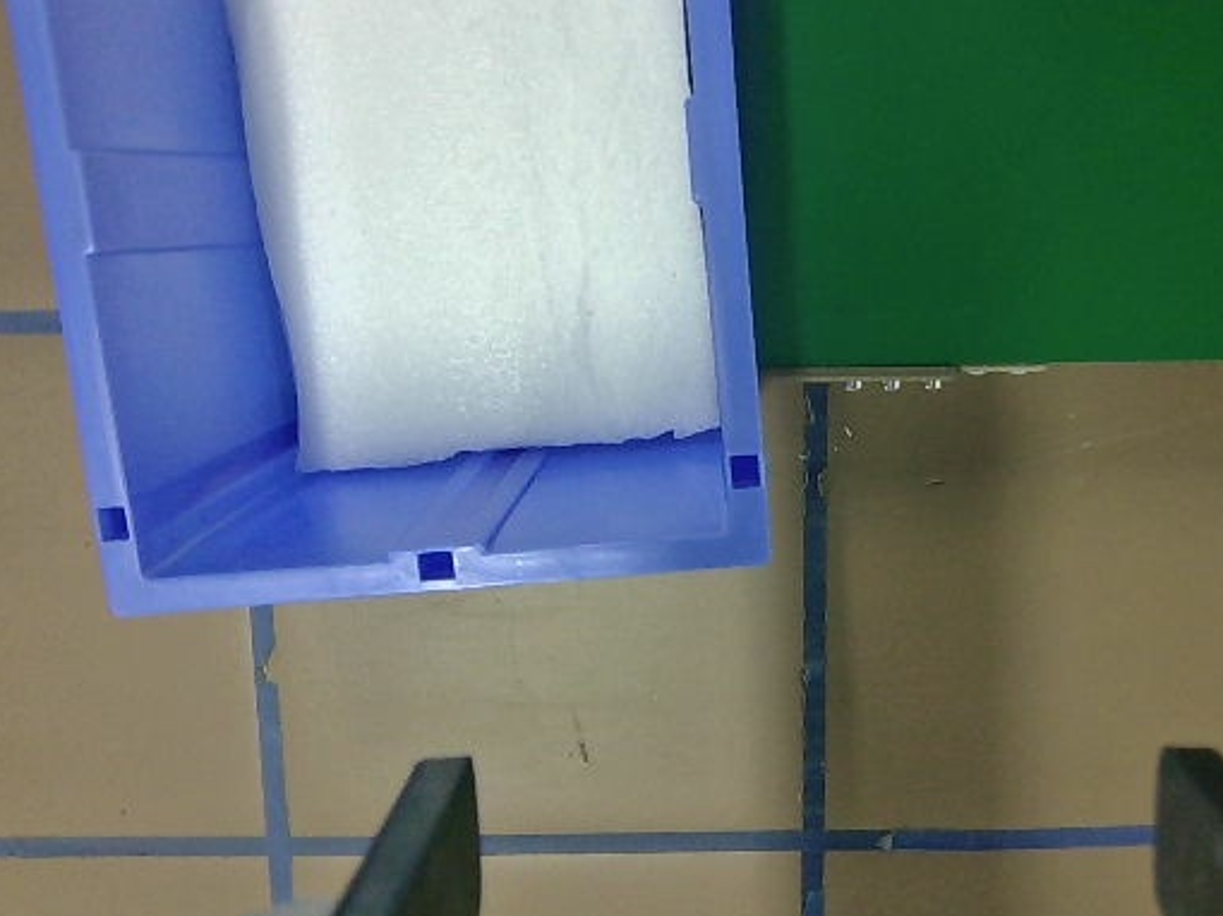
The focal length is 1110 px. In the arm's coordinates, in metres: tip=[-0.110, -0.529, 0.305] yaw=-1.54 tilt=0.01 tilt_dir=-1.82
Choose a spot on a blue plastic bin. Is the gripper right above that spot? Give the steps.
Blue plastic bin: pixel (212, 521)
Going straight down, the gripper lands at: (759, 507)
Error right in the image ≈ -0.181 m
Error up in the image ≈ -0.010 m
Image right, in the arm's axes = (cos(yaw), sin(yaw)) = (cos(-1.54), sin(-1.54)) = (0.031, -1.000)
Image up, in the arm's axes = (-sin(yaw), cos(yaw)) = (1.000, 0.031)
Move = error right * image right + error up * image up = -0.181 * (0.031, -1.000) + (-0.010) * (1.000, 0.031) = (-0.016, 0.181) m
Goal = tip + move = (-0.110, -0.529) + (-0.016, 0.181) = (-0.126, -0.348) m
Distance to move = sqrt((-0.016)^2 + 0.181^2) = 0.182 m
Lined up (within 0.02 m)? 0.182 >= 0.02, so no
